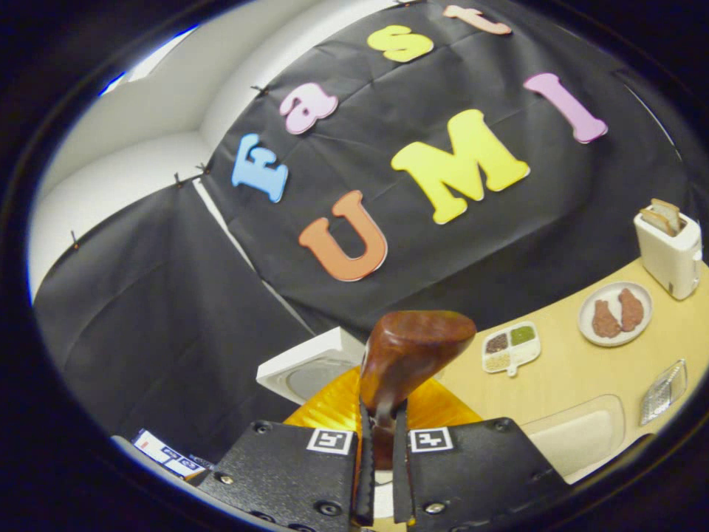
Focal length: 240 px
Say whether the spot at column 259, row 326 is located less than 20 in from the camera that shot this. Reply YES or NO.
NO

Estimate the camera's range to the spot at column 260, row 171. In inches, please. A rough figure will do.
35 in

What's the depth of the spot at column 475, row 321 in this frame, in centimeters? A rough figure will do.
76 cm

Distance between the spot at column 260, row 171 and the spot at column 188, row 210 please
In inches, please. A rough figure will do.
17 in

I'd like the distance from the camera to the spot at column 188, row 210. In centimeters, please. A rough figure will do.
90 cm

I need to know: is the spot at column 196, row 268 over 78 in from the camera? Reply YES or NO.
NO

